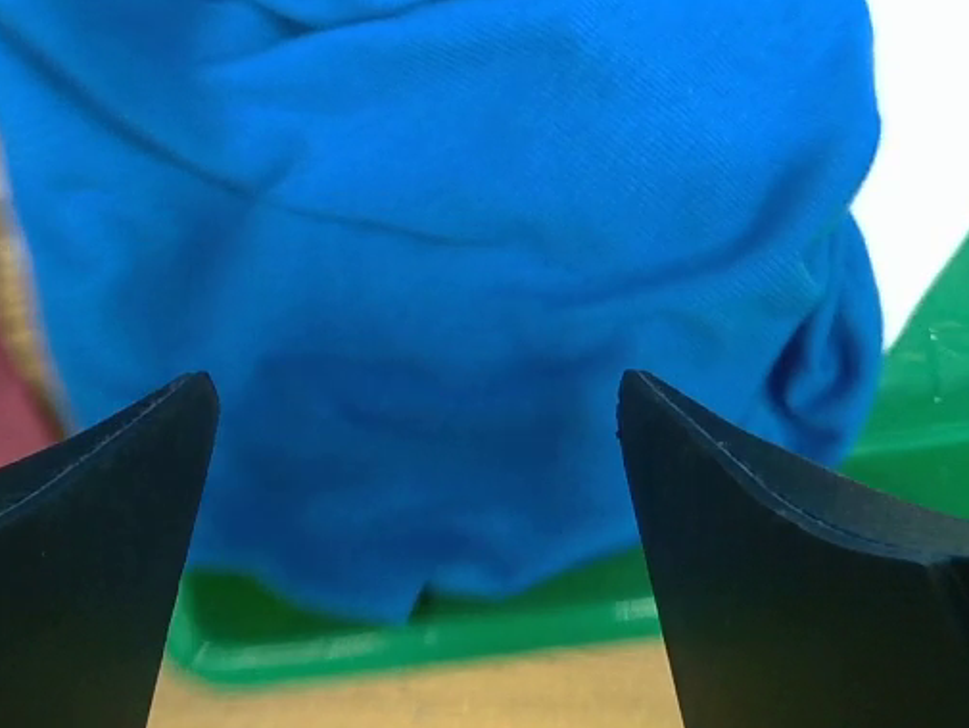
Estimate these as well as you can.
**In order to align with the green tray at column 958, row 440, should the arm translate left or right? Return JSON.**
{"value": "right"}

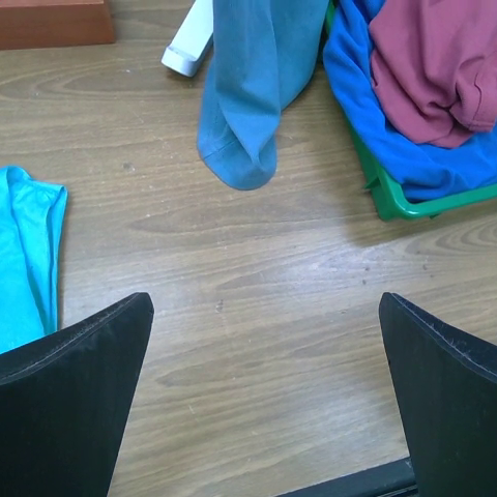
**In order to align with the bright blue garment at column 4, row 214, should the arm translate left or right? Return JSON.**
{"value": "left"}

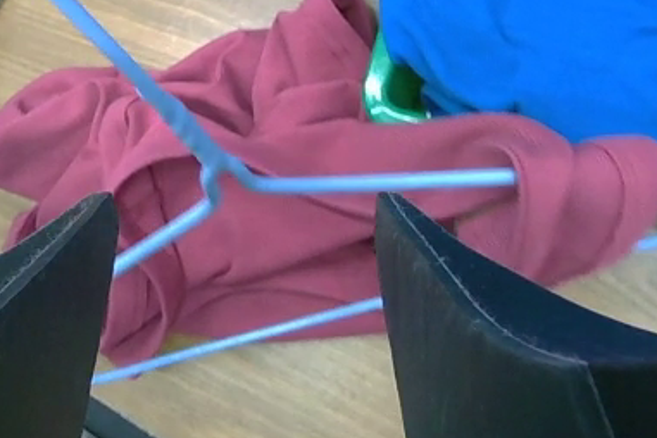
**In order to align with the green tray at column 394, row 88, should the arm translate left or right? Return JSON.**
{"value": "right"}

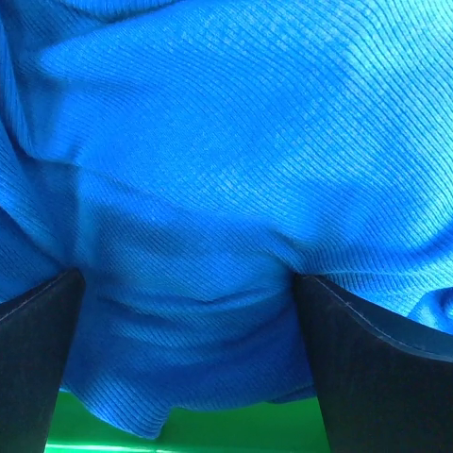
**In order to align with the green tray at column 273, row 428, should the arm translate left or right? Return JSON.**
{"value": "right"}

